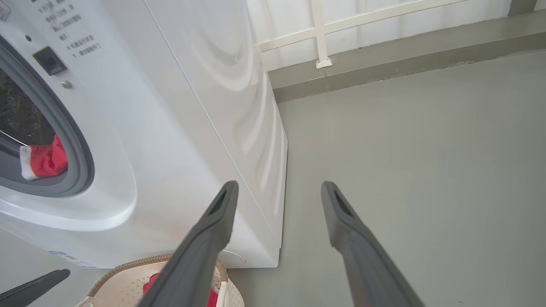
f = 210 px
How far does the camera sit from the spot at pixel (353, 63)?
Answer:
~92.4 centimeters
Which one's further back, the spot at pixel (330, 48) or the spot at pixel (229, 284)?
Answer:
the spot at pixel (330, 48)
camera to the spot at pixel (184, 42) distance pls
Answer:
~22.1 centimeters
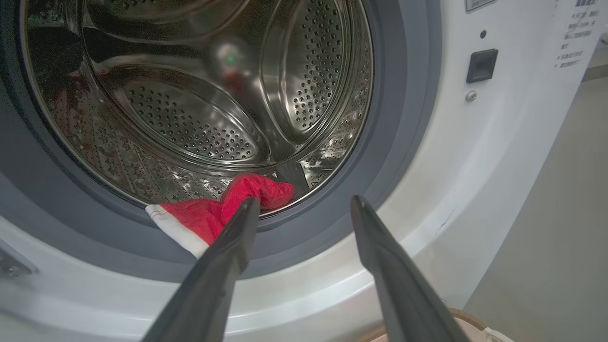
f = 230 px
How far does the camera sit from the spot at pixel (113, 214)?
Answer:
~22.4 centimeters
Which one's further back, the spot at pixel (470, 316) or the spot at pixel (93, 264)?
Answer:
the spot at pixel (470, 316)
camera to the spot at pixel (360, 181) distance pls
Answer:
~23.2 centimeters
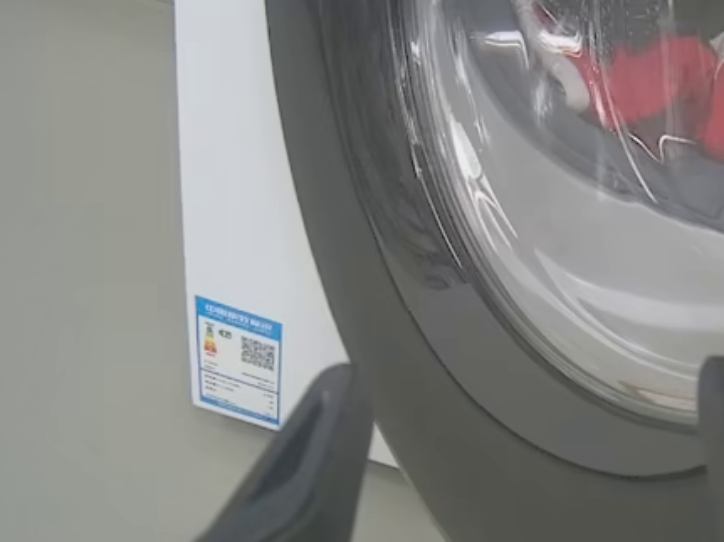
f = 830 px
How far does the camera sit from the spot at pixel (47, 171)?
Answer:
~92.9 centimeters
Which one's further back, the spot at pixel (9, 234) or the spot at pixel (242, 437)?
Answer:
the spot at pixel (9, 234)
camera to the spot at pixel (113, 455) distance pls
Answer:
~68.9 centimeters
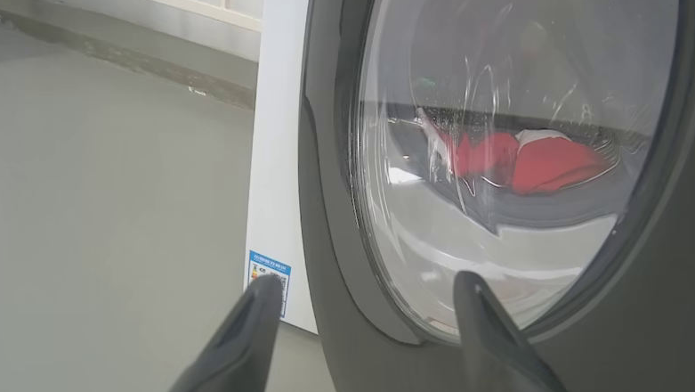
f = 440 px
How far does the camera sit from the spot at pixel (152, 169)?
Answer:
~95.6 centimeters
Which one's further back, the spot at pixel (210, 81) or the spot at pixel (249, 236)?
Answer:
the spot at pixel (210, 81)
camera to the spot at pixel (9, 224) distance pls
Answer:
~77.5 centimeters
